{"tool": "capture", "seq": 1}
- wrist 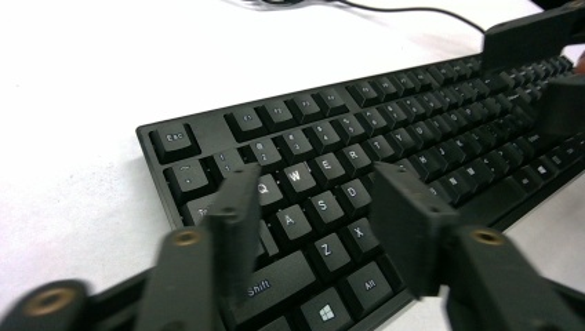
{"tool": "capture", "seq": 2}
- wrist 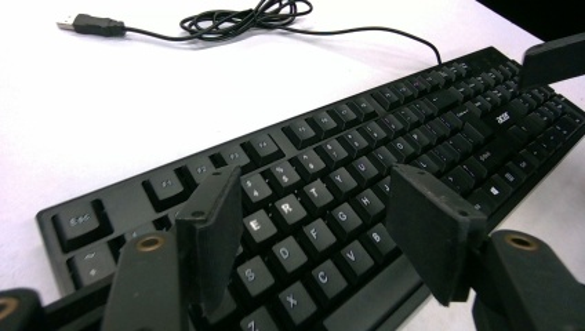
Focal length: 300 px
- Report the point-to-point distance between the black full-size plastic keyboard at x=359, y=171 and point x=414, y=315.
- 0.082 m
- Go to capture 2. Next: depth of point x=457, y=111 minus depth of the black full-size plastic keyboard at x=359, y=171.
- 0.061 m
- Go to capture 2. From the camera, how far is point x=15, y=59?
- 0.200 m
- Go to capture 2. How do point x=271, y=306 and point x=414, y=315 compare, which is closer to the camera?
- point x=271, y=306
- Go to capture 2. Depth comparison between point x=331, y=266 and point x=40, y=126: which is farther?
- point x=40, y=126
